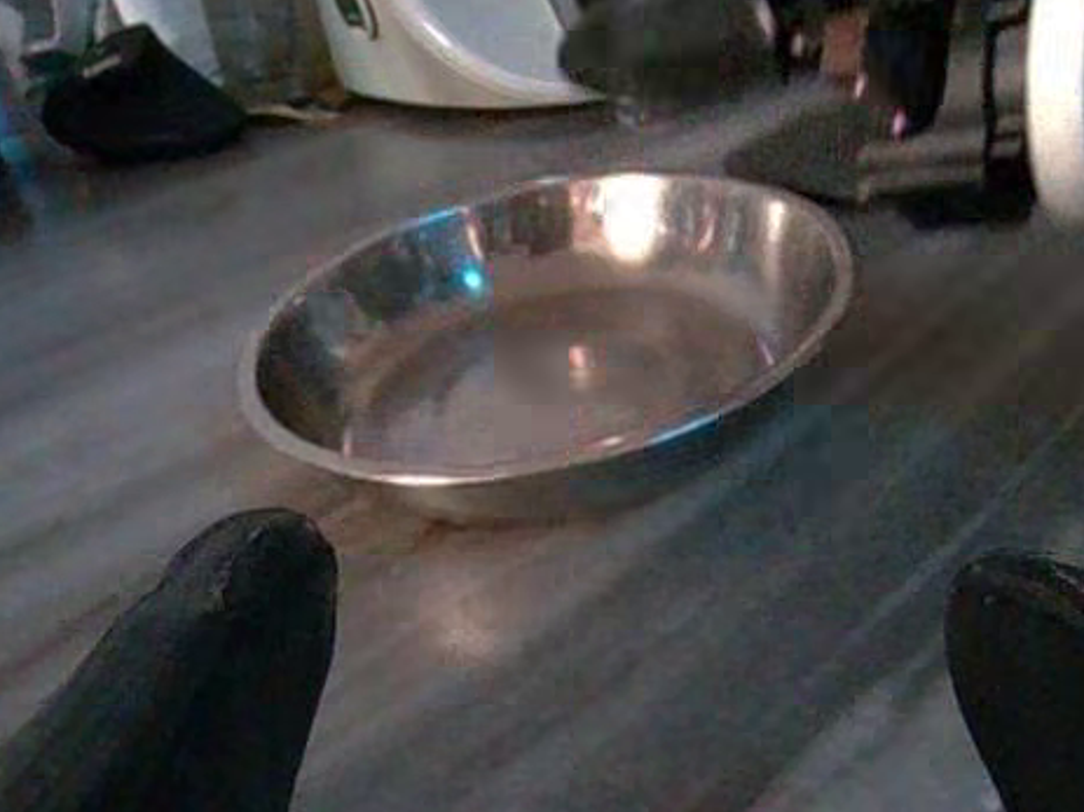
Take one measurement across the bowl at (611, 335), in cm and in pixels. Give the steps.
Physical size ≈ 14.4 cm
Edges: (246, 412), (851, 286)
Apparent size = √((851 − 246)² + (412 − 286)²) = 618 px
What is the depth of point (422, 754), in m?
0.16
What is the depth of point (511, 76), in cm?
47.1
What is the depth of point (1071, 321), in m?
0.24
